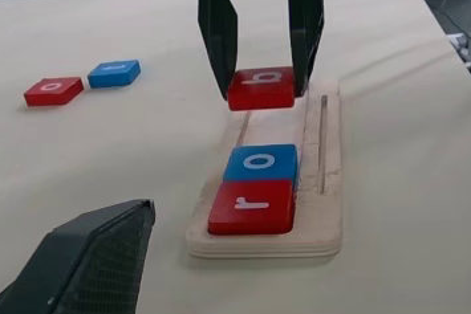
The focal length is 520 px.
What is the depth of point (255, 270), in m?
0.195
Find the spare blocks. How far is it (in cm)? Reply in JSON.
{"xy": [51, 93], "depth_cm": 36.0}
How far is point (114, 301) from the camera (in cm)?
8.0
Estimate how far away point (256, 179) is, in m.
0.224
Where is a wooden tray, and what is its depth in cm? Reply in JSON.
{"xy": [328, 199], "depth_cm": 21.9}
